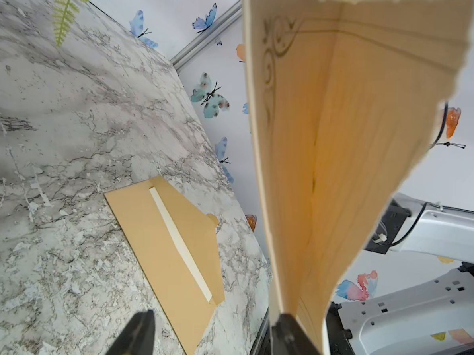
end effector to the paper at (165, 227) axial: 27 centimeters
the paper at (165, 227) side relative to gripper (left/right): left
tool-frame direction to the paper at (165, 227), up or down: down
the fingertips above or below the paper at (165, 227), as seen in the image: below
